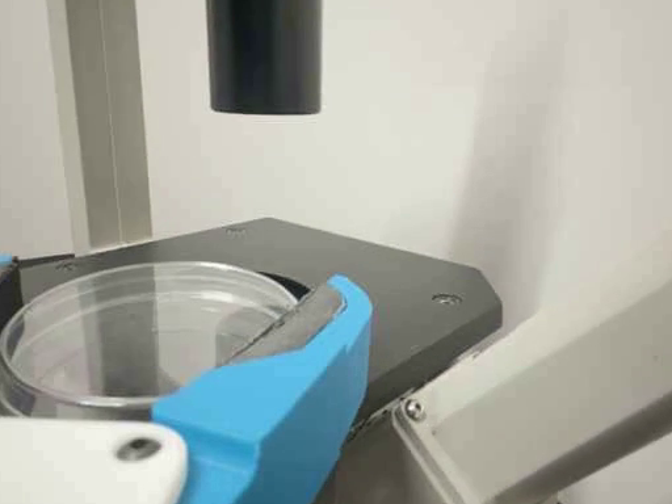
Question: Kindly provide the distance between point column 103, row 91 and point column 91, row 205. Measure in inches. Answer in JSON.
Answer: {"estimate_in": 2.4}

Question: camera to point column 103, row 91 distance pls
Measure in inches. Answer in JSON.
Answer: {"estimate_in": 12.1}

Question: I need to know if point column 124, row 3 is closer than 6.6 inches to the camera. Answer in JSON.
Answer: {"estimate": false}

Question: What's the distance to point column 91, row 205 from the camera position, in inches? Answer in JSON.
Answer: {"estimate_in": 12.2}

